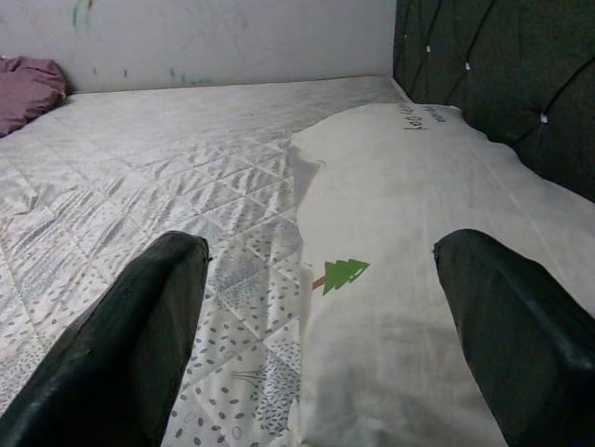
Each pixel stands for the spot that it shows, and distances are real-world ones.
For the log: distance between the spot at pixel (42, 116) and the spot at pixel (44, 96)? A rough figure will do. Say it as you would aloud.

Four inches

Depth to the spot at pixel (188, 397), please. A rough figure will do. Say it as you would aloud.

Fifteen inches

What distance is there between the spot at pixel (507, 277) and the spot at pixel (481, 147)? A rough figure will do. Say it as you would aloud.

Seventeen inches

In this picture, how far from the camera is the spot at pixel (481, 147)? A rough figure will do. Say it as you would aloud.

Eighteen inches

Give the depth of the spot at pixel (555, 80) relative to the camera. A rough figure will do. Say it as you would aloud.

Eighteen inches

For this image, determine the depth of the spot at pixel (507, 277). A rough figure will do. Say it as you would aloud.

Three inches

